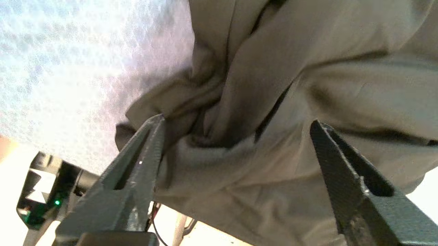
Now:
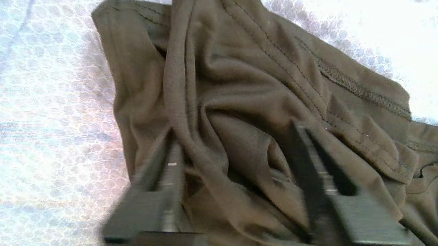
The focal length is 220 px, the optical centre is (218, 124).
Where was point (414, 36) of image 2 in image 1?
out of view
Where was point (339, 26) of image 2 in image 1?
out of view
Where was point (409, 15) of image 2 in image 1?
out of view
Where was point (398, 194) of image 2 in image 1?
out of view
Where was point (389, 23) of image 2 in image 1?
out of view
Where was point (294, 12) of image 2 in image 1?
out of view
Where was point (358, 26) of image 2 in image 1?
out of view
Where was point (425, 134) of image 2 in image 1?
out of view
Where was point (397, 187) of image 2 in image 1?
out of view
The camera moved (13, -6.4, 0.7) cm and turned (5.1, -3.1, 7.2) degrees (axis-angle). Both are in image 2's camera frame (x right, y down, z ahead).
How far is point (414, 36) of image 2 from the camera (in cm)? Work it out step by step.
Same point in image 1: out of view, so can't triangulate
Estimated depth: about 20.0 cm
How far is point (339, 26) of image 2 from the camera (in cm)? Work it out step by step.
Same point in image 1: out of view, so can't triangulate
Estimated depth: about 18.8 cm
